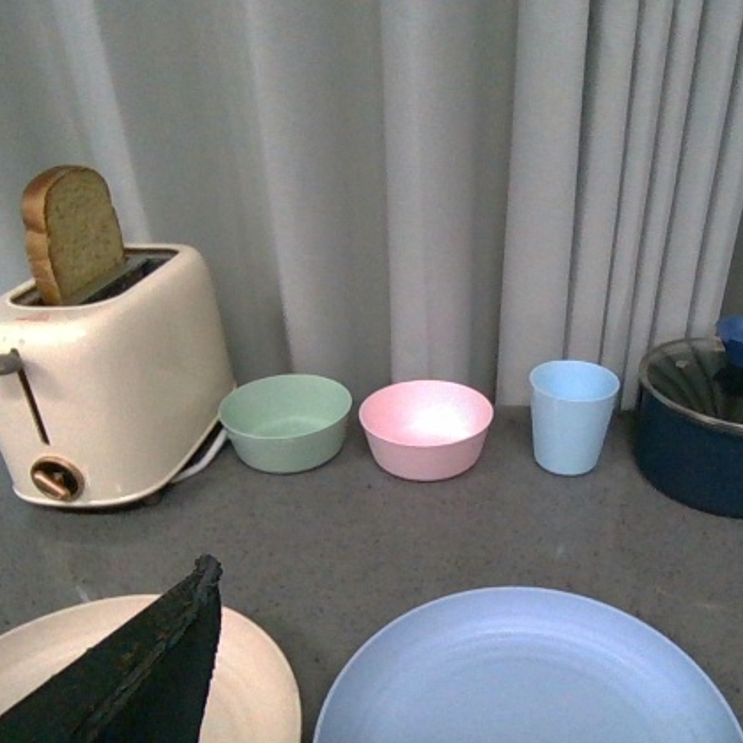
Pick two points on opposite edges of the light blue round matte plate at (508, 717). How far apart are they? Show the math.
Physical size ≈ 22.2 cm
Edge pixels: (321, 718), (735, 718)
Size in pixels = 735 - 321 = 414 px
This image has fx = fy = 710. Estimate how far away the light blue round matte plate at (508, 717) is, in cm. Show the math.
Depth = focal length × physical size / size in pixels = 710 × 22.2 / 414 = 38.1 cm
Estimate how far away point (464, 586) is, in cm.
49.9
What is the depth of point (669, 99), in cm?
55.3
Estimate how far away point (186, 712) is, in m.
0.089
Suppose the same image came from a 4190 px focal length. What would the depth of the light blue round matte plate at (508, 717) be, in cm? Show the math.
Depth = focal length × physical size / size in pixels = 4190 × 22.2 / 414 = 224.7 cm
